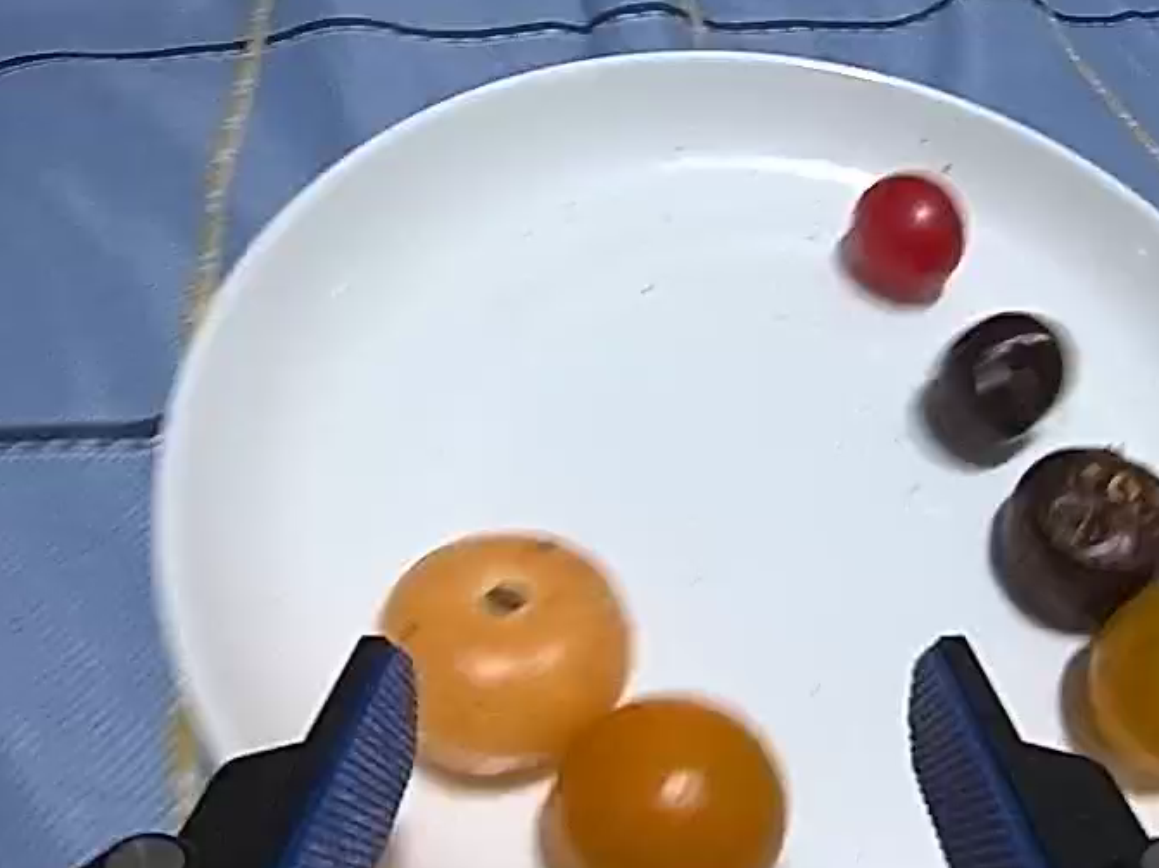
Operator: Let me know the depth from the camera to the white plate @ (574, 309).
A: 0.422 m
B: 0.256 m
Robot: B: 0.256 m
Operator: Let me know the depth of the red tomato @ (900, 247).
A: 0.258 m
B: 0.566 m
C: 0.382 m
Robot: A: 0.258 m
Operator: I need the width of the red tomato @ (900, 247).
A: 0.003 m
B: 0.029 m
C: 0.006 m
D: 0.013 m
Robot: B: 0.029 m
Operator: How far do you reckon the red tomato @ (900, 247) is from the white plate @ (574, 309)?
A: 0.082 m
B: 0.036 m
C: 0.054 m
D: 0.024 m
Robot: A: 0.082 m
